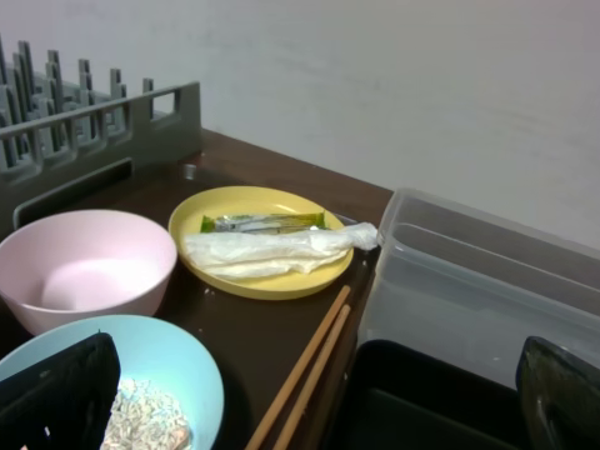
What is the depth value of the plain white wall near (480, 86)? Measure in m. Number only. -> 0.521
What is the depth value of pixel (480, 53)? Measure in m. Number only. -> 0.506
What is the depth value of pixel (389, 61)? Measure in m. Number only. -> 0.549
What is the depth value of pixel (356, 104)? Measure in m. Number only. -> 0.589
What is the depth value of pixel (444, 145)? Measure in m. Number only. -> 0.568
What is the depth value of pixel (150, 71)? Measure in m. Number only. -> 0.689
